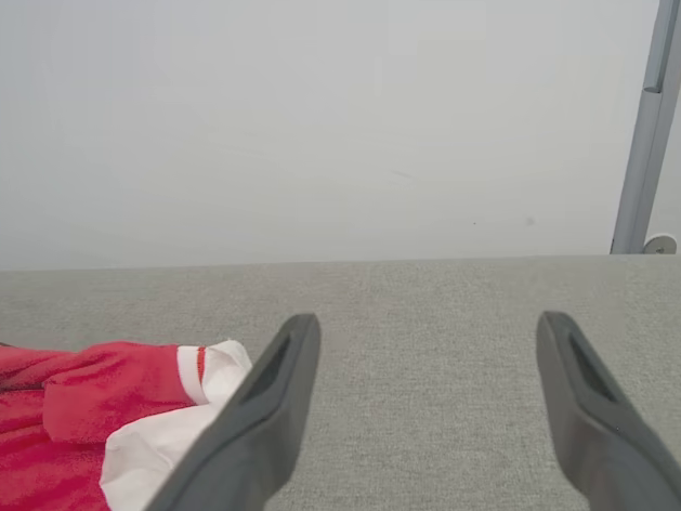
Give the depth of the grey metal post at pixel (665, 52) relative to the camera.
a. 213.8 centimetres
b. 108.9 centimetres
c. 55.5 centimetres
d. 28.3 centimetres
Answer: c
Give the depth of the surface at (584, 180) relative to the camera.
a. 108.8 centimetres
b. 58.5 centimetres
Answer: b
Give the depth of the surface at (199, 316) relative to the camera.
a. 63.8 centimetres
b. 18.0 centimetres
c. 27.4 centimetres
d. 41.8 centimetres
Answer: d
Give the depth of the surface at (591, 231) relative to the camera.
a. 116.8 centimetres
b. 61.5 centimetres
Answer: b
